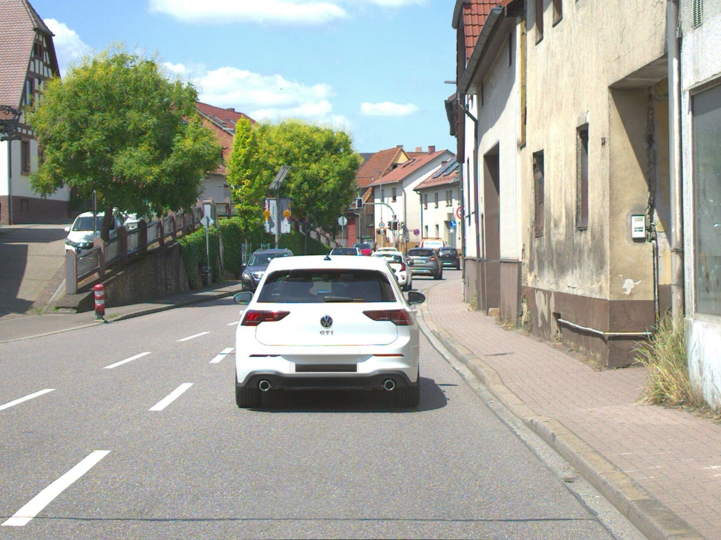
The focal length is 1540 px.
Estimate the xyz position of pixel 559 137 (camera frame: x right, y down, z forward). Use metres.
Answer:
(2.75, -1.83, 21.39)

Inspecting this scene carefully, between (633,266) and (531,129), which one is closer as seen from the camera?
(633,266)

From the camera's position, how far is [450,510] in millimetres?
8775

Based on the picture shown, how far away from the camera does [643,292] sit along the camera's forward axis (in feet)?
54.4

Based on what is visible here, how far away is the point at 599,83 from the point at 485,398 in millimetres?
4521

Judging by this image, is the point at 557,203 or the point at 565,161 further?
the point at 557,203

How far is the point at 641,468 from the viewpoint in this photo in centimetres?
971

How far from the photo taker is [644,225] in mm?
16566

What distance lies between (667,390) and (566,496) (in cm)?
387

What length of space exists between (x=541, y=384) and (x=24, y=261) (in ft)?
112

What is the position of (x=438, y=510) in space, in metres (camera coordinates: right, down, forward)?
(0.45, 1.38, 8.90)

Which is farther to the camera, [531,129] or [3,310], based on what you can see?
[3,310]

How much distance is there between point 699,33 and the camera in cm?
1284

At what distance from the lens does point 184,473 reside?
34.1ft

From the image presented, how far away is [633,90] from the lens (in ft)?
54.4

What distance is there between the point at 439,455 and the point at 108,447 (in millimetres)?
2491

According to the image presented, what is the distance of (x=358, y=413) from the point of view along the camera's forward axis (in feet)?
46.0

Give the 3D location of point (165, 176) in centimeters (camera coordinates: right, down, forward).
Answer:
(-547, -261, 4327)

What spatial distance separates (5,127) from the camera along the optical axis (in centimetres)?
6115

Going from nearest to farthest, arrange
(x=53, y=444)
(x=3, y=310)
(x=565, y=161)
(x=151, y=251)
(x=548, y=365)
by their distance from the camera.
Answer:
(x=53, y=444) < (x=548, y=365) < (x=565, y=161) < (x=3, y=310) < (x=151, y=251)

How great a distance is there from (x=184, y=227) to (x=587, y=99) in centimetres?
3722

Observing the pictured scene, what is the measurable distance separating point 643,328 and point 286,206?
62843 millimetres

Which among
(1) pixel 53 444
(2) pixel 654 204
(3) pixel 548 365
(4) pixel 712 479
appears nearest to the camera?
(4) pixel 712 479
